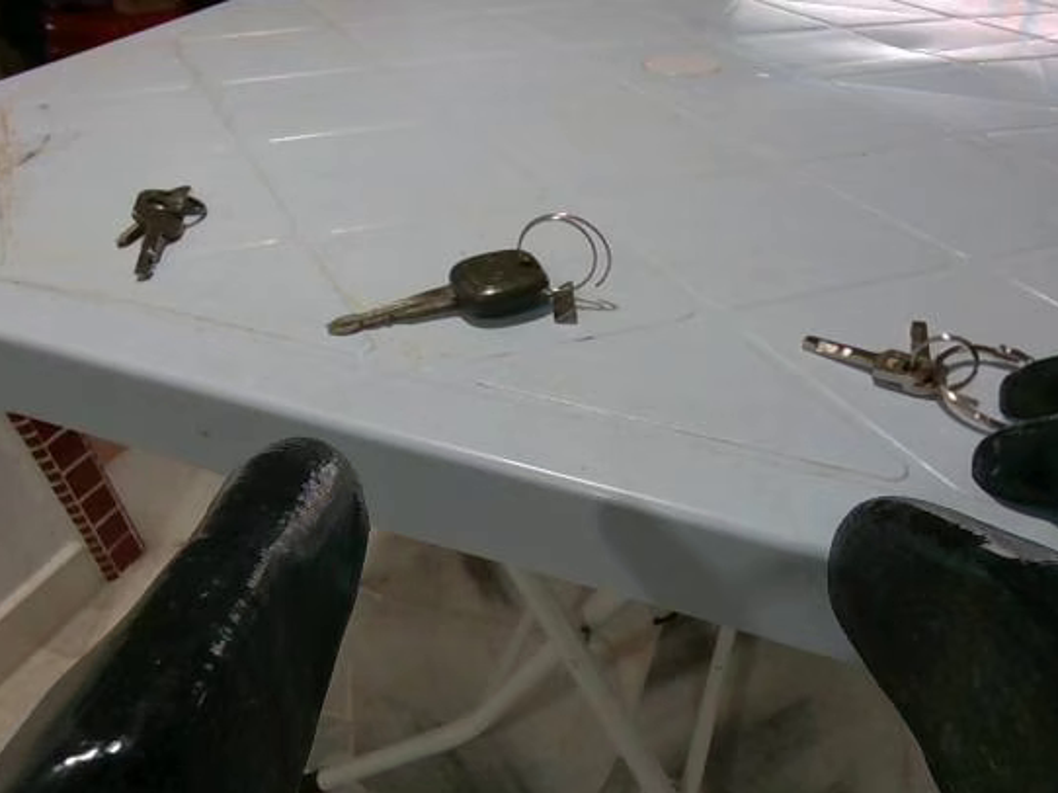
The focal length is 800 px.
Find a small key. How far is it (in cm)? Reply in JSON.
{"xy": [496, 284], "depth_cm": 27.1}
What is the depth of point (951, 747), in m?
0.079
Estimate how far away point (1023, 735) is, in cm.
6.9
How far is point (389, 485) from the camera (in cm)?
24.0
